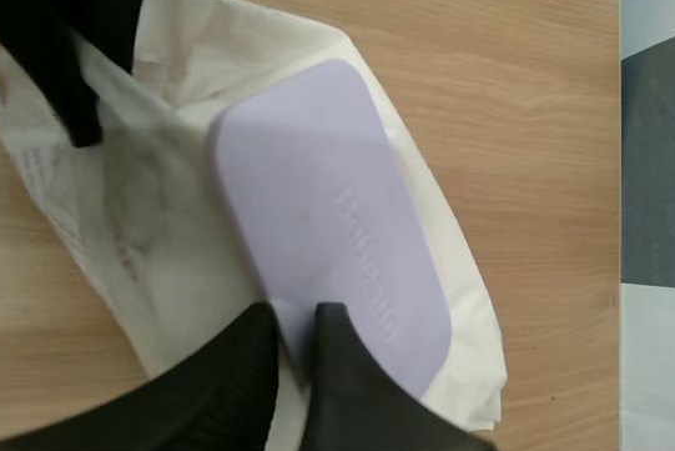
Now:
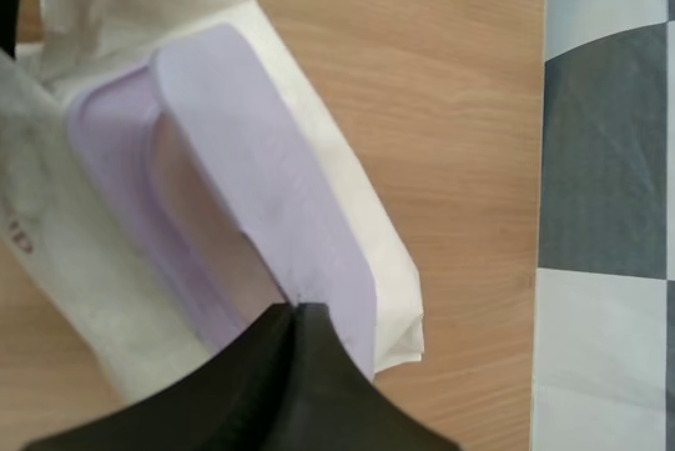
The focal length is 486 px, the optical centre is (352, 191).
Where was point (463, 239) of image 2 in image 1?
[543, 254]
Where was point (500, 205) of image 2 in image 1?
[580, 216]
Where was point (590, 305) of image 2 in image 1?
out of view
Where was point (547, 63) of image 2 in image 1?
[623, 61]
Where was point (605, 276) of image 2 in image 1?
out of view
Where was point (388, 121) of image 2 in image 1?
[463, 130]
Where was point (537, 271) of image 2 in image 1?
[620, 287]
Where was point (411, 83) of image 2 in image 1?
[484, 89]
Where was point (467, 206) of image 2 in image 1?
[546, 219]
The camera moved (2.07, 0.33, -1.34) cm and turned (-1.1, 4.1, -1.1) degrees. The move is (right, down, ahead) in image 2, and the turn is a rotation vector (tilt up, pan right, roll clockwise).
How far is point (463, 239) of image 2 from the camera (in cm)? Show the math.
Same point in image 1: (543, 254)
Lens distortion: small
Without the rotation = (543, 254) rotated by (1.1, -4.1, 1.1) degrees = (502, 246)
Parallax in x = 502 − 463 = 39 px
Pixels from centre = 502 − 352 = 150 px
Depth = (focal length × move right − pixels from centre × move ahead) ÷ parallax = (486 × 2.07 − 150 × (-1.34)) ÷ 39 = (1006.02 − (-201)) ÷ 39 = 1207.02 ÷ 39 = 30.9 cm
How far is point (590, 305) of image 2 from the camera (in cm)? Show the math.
Same point in image 1: out of view, so can't triangulate
Depth ≈ 31.2 cm
